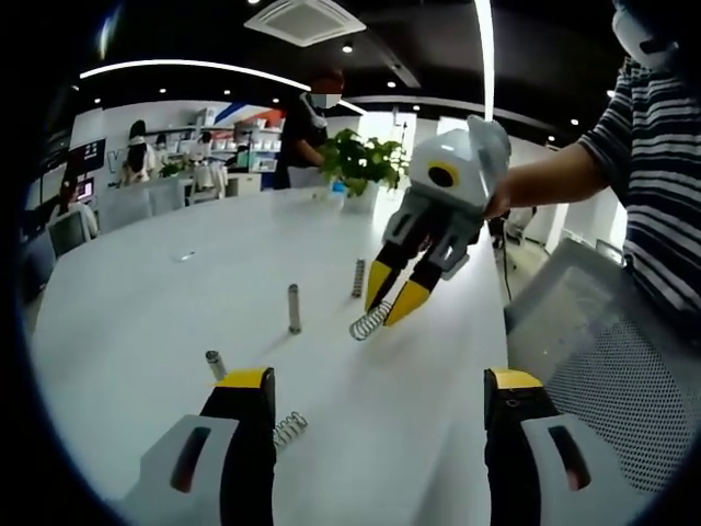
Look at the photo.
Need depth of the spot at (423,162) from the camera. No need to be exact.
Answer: 168 millimeters.
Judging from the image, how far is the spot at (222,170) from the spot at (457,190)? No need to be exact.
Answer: 2959 millimeters.
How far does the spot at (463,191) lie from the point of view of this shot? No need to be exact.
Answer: 168 millimeters.
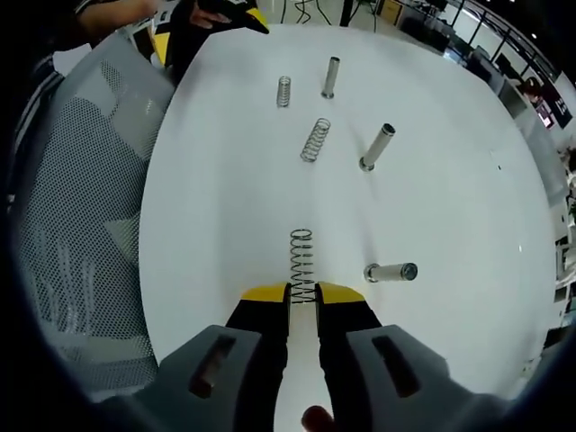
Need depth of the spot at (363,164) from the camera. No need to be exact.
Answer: 193 millimeters.
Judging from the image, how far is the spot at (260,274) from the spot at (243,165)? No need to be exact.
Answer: 107 millimeters.
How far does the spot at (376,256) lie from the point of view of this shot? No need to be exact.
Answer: 159 millimeters.
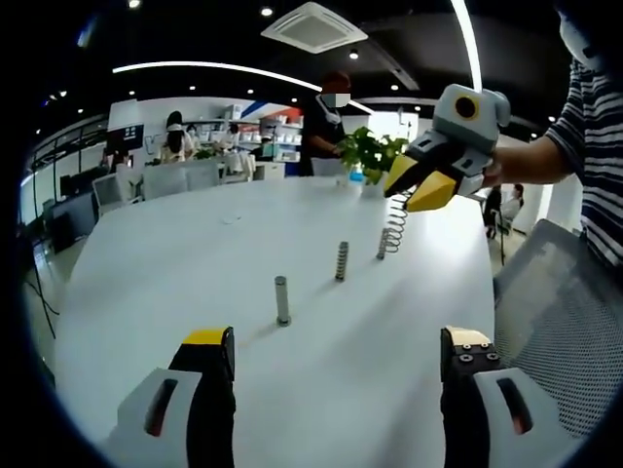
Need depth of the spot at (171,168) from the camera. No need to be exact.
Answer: 816 millimeters.
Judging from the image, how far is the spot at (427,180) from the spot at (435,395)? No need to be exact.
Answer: 189 millimeters.
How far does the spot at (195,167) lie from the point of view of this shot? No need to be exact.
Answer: 910 millimeters.
